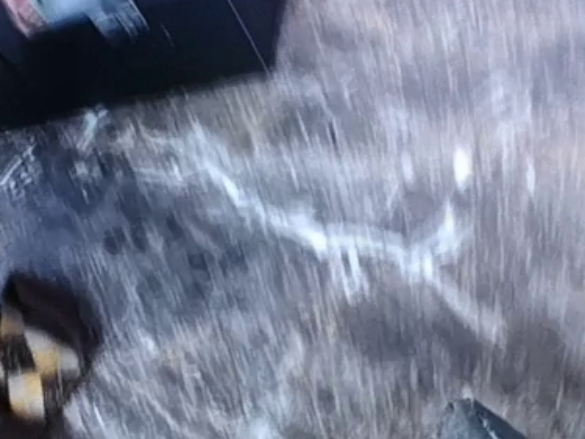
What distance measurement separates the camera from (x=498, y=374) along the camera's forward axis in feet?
0.583

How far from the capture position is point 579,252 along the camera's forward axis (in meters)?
0.188

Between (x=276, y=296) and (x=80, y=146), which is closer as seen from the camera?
(x=276, y=296)

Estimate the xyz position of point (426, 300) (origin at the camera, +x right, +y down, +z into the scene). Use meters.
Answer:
(0.052, 0.032, 0.202)

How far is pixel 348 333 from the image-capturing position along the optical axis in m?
0.205

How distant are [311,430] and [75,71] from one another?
0.252 metres

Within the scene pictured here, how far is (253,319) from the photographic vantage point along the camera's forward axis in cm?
22.2

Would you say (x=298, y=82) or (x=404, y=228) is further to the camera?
(x=298, y=82)

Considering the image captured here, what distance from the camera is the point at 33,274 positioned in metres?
0.279

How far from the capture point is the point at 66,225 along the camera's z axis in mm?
292

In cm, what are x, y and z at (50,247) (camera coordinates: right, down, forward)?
(-13.9, 1.8, 28.6)

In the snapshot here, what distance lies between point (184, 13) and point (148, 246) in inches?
4.81

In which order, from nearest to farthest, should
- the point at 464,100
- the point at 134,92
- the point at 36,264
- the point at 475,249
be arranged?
the point at 475,249, the point at 464,100, the point at 36,264, the point at 134,92

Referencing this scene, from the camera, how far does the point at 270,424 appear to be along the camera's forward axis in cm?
19.6

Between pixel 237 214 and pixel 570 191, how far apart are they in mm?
151

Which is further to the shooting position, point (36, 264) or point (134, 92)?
point (134, 92)

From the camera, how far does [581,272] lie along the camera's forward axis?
0.605 ft

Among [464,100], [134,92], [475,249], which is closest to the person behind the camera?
[475,249]

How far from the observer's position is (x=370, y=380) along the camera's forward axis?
0.193m

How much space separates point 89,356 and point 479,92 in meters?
0.225

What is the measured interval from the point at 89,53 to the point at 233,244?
0.494ft

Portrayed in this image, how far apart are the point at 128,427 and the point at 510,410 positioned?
153mm

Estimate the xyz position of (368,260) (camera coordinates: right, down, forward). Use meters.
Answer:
(0.031, 0.017, 0.219)
